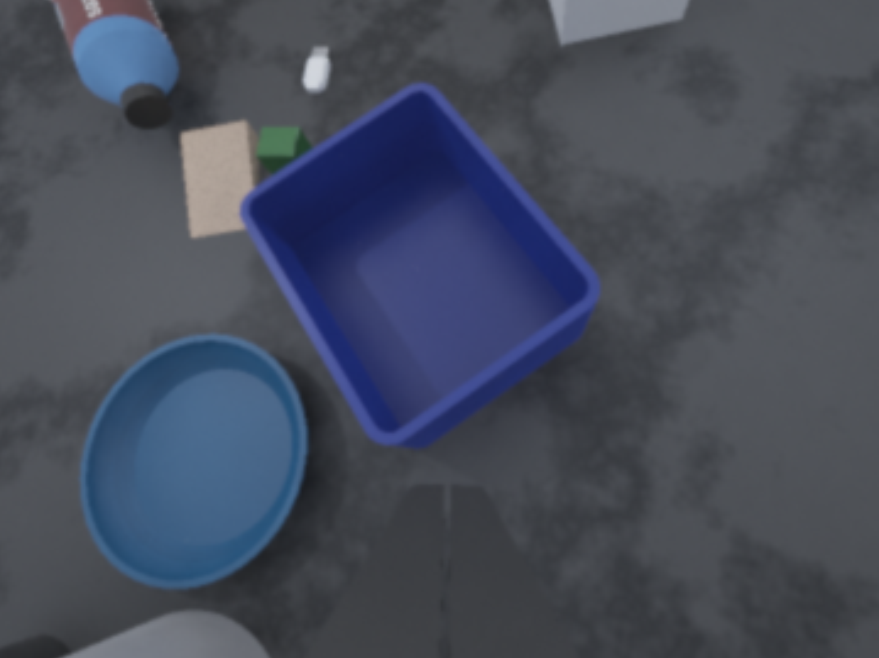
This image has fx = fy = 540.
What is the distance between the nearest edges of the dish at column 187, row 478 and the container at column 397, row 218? 3.1cm
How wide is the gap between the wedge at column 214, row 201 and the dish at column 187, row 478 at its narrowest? 8.1cm
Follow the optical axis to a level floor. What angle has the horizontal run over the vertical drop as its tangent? 16°
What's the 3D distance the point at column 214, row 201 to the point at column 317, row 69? 12.0cm
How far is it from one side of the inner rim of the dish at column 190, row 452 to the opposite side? 12.6cm
